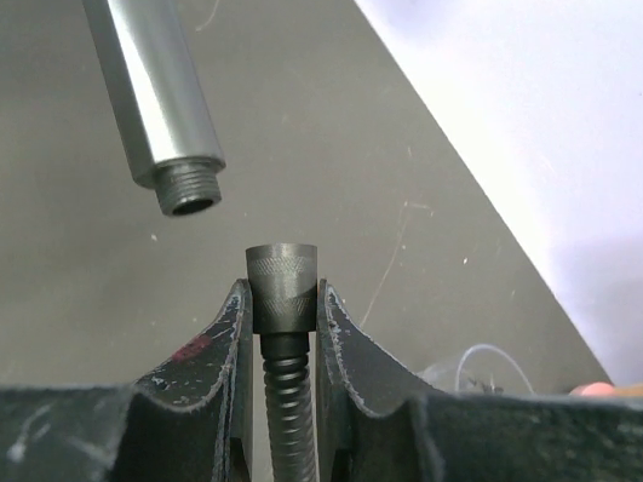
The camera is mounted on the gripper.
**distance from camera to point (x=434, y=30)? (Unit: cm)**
~60.6 centimeters

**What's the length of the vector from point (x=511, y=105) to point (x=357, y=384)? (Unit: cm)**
~58.4 centimeters

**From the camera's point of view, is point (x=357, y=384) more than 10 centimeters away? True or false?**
false

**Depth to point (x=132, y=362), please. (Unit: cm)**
~28.2 centimeters

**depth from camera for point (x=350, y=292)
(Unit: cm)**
~40.6 centimeters

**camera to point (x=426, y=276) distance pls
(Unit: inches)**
~18.5 inches

